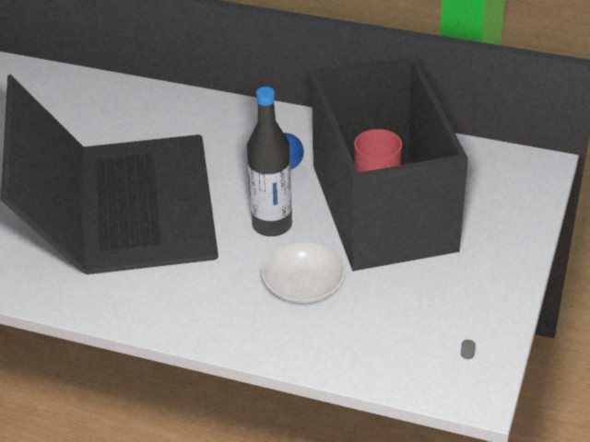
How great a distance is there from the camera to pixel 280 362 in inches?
80.83

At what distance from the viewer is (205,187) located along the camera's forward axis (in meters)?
2.366

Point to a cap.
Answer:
(467,349)

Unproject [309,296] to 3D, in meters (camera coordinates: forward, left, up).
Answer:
(2.158, -0.025, -0.131)

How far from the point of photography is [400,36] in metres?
2.478

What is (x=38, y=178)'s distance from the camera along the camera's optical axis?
2218 millimetres

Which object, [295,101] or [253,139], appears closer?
[253,139]

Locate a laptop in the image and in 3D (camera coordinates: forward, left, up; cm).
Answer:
(106, 192), at (236.2, 35.9, 5.4)

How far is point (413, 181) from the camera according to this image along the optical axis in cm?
209.4

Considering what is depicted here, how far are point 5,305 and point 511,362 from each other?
2.865 ft

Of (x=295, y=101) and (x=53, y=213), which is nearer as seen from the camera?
(x=53, y=213)

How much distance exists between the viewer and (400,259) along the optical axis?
2.212 m

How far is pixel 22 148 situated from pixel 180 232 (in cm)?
32.0

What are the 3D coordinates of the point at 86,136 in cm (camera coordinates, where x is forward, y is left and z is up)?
(251.0, 42.2, 17.1)

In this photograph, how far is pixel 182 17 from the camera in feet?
8.604

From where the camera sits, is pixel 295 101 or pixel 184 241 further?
pixel 295 101

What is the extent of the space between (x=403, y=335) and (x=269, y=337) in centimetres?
22.5

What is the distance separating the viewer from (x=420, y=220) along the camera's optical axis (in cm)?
215.9

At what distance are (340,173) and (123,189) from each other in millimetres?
457
